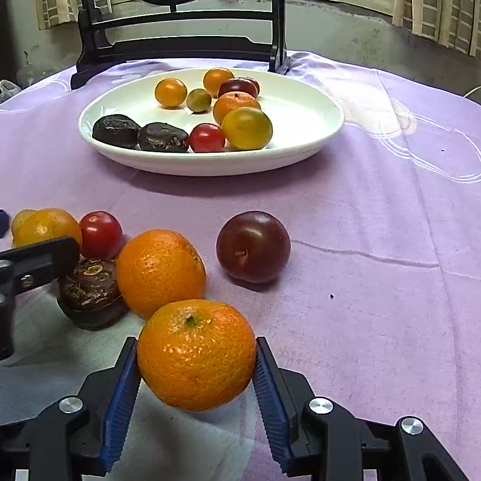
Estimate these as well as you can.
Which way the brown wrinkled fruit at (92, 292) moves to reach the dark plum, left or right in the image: right.
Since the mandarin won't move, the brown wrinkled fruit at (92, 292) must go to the right in the image to meet it.
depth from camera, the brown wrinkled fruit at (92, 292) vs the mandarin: farther
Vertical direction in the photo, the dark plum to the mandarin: down.
